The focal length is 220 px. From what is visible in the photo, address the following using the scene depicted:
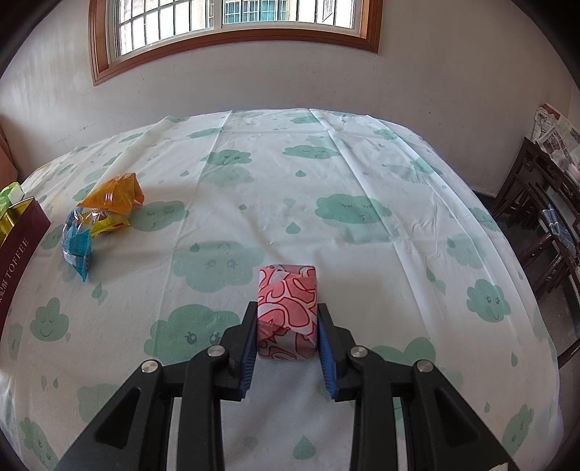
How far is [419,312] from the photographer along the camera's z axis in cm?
12.9

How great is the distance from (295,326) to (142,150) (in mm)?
371

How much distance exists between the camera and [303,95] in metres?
0.88

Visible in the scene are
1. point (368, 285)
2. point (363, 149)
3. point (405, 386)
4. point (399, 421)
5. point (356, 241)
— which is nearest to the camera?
point (405, 386)

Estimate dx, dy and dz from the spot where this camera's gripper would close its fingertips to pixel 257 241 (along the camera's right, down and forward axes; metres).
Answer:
(-0.022, -0.043, 0.036)

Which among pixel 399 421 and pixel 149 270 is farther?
pixel 149 270

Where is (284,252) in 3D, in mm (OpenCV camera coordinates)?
(-1, 2, 159)

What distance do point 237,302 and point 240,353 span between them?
0.06 m

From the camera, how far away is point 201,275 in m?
0.14

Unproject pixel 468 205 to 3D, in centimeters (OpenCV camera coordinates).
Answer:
(24.4, -6.0, 21.8)

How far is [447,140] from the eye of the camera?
97.7cm

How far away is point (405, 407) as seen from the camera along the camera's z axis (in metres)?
0.06

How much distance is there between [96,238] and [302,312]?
0.693 ft

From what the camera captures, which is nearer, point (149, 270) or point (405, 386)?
point (405, 386)

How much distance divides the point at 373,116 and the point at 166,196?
1137 millimetres

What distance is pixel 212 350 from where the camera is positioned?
0.07 metres

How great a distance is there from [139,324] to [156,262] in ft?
0.17

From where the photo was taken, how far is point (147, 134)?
0.32 m

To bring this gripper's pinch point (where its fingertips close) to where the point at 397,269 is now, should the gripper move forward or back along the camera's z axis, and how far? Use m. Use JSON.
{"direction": "forward", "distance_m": 0.023}

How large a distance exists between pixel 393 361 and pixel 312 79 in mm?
1124

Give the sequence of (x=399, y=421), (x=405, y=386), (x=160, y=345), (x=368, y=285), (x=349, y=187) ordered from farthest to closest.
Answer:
(x=349, y=187)
(x=368, y=285)
(x=160, y=345)
(x=399, y=421)
(x=405, y=386)

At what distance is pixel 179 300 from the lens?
0.13m

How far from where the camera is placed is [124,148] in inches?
12.46

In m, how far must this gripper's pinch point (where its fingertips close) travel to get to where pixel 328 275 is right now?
0.04

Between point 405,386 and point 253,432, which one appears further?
point 253,432

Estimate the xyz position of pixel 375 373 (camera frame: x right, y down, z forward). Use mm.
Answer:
(30, 41, 62)

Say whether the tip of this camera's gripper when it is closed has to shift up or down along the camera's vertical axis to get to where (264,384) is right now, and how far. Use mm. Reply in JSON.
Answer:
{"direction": "down", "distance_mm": 34}
